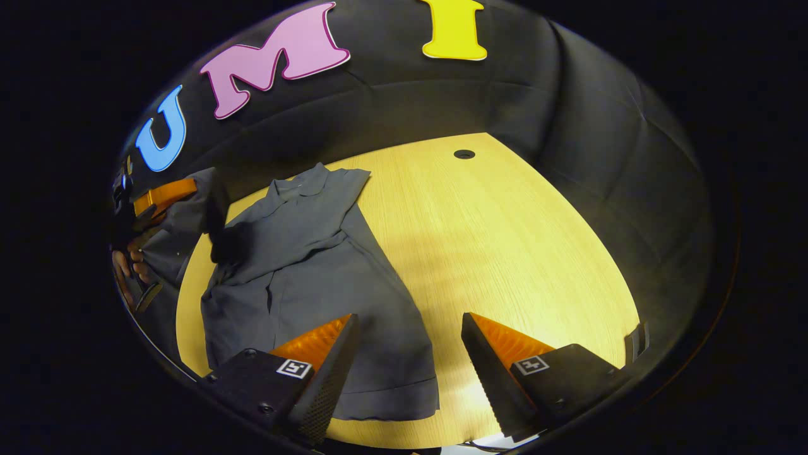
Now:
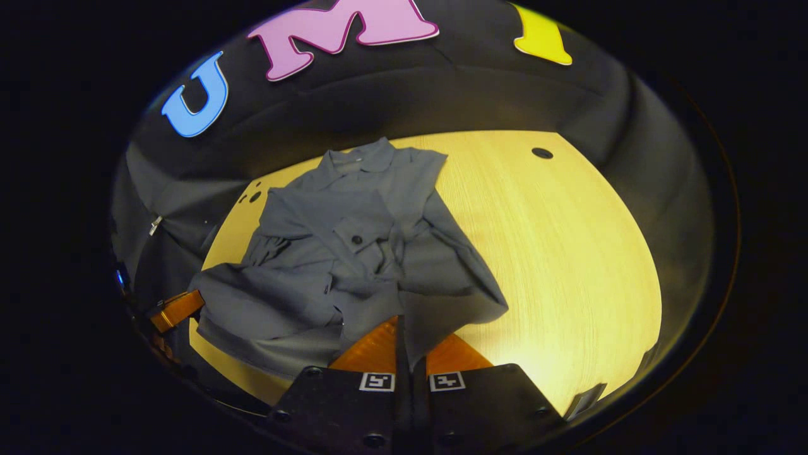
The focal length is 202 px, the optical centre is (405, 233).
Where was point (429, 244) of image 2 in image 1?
[345, 252]
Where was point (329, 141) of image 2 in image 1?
[277, 170]
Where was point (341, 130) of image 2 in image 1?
[282, 160]
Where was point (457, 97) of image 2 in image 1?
[377, 116]
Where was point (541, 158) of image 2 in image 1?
[462, 159]
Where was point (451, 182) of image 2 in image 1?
[372, 195]
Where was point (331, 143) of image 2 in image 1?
[279, 172]
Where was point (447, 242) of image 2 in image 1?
[358, 249]
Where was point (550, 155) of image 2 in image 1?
[472, 155]
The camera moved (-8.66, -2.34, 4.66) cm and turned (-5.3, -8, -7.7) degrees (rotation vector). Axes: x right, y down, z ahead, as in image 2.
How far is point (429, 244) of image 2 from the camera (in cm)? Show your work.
In image 1: (345, 252)
Lens distortion: small
Without the rotation = (345, 252) rotated by (5.3, 8, 7.7) degrees = (374, 227)
Disparity in x = 374 − 429 = -55 px
Pixels from centre = 374 − 405 = -31 px
Depth = (focal length × move right − pixels from centre × move ahead) ÷ disparity = (202 × (-8.66) − (-31) × 4.66) ÷ (-55) = (-1749.32 − (-144.46)) ÷ (-55) = -1604.86 ÷ (-55) = 29.2 cm
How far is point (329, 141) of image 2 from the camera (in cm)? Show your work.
In image 1: (277, 170)
Lens distortion: too large to triangulate
Depth ≈ 49.2 cm
